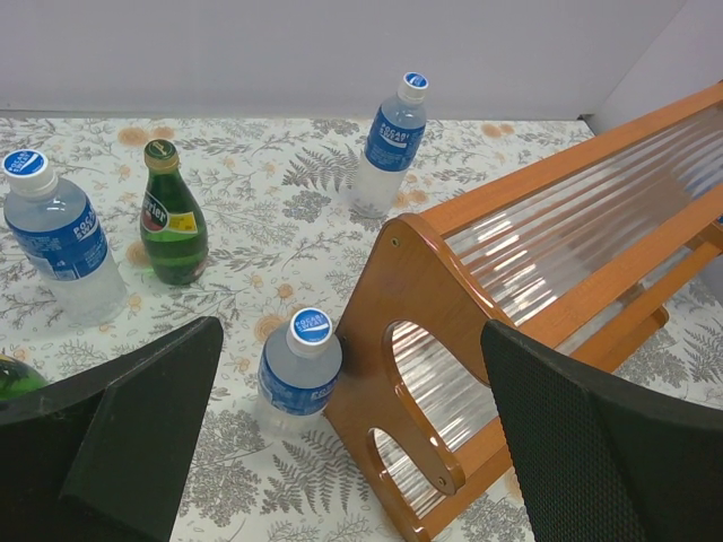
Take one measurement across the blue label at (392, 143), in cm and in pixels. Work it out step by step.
Real size ≈ 6.1 cm
Edges: (369, 134), (415, 153)
Apparent size = √((415 - 369)² + (153 - 134)²) = 50 px
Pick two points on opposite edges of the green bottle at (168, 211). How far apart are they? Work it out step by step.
Real size ≈ 5.7 cm
Edges: (140, 222), (196, 202)
Apparent size = √((196 - 140)² + (222 - 202)²) = 59 px
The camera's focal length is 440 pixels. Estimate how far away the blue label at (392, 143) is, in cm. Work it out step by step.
Distance = focal length × real size / apparent size = 440 × 6.1 / 50 = 53.7 cm
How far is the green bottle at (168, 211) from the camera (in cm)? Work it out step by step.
Distance = focal length × real size / apparent size = 440 × 5.7 / 59 = 42.5 cm
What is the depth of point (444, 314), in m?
0.239
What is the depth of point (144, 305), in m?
0.497
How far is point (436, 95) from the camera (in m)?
0.801
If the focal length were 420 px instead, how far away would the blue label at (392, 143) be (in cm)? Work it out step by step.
Distance = focal length × real size / apparent size = 420 × 6.1 / 50 = 51.2 cm
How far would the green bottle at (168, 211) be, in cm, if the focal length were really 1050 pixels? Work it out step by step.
Distance = focal length × real size / apparent size = 1050 × 5.7 / 59 = 101.4 cm
